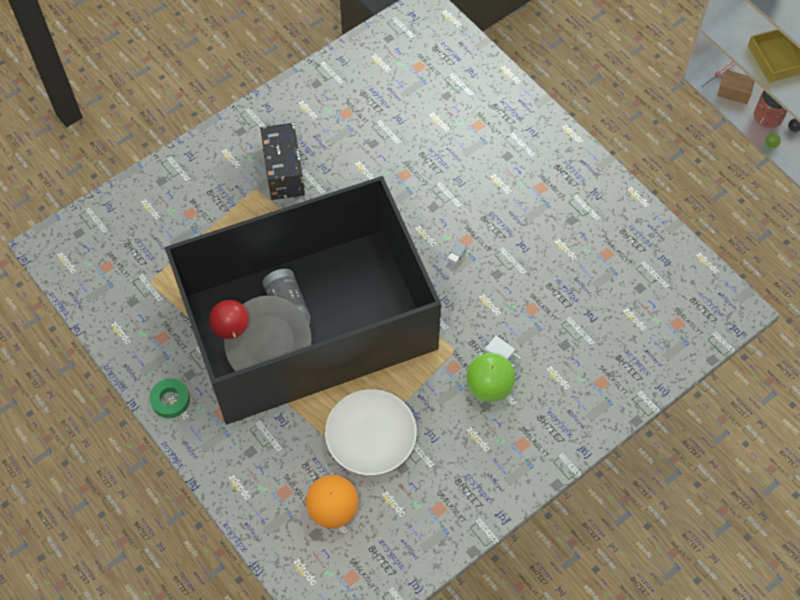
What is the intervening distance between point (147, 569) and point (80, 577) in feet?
0.506

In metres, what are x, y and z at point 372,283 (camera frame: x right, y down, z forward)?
(-0.048, -0.029, 2.160)

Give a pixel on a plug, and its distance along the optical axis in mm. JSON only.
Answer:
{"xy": [457, 252], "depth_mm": 2178}

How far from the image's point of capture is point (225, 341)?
206.7 centimetres

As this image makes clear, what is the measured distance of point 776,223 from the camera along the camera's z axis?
328.7cm

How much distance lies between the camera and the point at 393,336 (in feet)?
6.530

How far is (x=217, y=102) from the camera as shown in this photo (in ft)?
11.391

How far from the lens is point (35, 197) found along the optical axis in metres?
3.327

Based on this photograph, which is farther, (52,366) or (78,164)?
(78,164)

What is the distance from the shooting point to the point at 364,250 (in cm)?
219.1

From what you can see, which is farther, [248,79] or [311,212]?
[248,79]

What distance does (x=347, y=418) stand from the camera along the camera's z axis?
2037 millimetres

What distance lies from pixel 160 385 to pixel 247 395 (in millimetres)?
176

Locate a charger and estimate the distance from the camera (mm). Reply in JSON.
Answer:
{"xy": [501, 349], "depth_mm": 2087}

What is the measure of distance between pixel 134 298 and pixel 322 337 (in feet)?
1.114

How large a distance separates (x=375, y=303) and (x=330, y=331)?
94 millimetres

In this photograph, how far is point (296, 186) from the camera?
87.30 inches

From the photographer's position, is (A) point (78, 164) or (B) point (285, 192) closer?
(B) point (285, 192)

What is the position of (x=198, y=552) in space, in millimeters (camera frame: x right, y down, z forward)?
(-470, 589, 2877)
